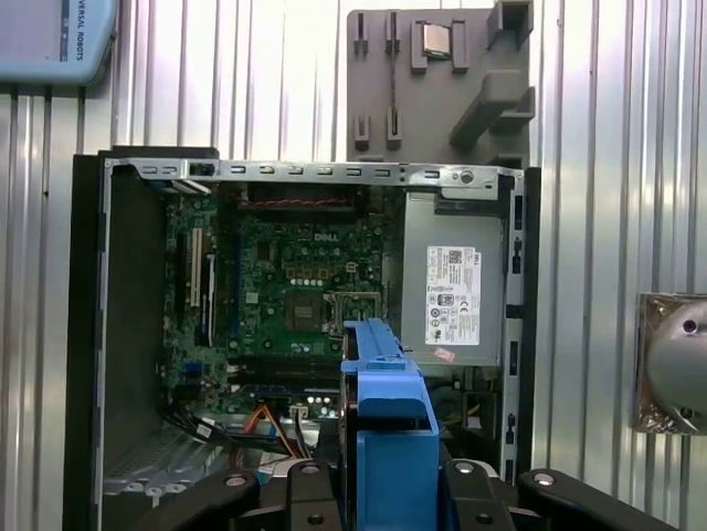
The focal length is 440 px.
- further back: the spot at (94, 319) or the blue carrier at (384, 398): The spot at (94, 319)
- the spot at (48, 247) depth from viewpoint: 20 inches
- direct distance the spot at (48, 247)–the spot at (382, 105): 17 inches
- measured depth of the spot at (382, 105): 20 inches
